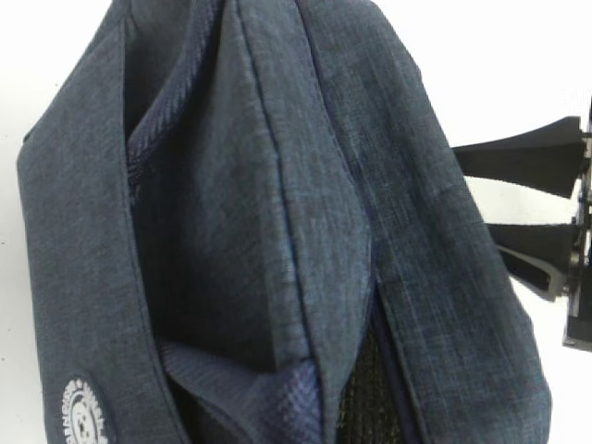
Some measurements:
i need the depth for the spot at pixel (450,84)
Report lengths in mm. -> 516
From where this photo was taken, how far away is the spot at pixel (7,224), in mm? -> 299
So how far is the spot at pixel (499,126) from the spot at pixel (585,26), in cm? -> 33.5
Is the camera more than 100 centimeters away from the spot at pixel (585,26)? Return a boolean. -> False
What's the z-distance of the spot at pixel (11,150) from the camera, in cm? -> 31.7
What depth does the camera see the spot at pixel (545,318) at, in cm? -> 43.3
